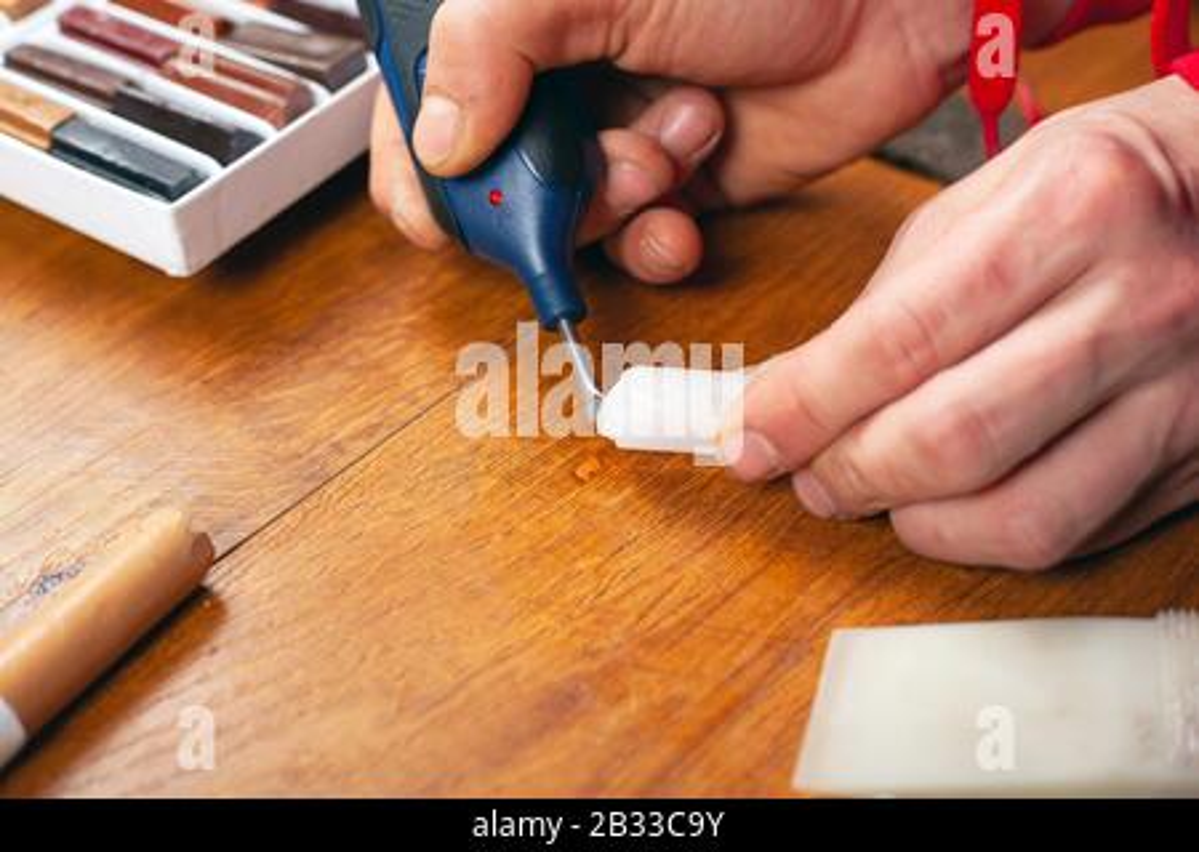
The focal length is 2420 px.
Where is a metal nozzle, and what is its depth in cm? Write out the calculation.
Location: (582, 366)
Endpoints: (563, 320), (595, 414)
Span in the image = sqrt((595 - 563)**2 + (414 - 320)**2) = 99 px
Physical span ~ 2.2 cm
Distance from the camera = focal length * physical span / span in the image = 2420 * 2.2 / 99 = 53.8 cm
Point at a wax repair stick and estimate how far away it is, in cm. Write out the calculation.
Location: (670, 408)
Endpoints: (598, 419), (739, 400)
Span in the image = sqrt((739 - 598)**2 + (419 - 400)**2) = 142 px
Physical span ~ 3.1 cm
Distance from the camera = focal length * physical span / span in the image = 2420 * 3.1 / 142 = 52.8 cm
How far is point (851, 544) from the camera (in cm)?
52.1
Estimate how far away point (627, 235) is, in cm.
59.1
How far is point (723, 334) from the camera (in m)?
0.572
